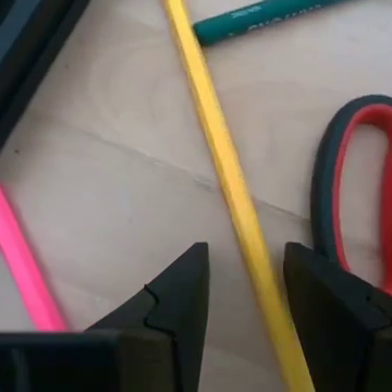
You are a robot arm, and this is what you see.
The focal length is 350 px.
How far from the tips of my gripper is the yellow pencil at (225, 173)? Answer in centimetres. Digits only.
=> 2.9
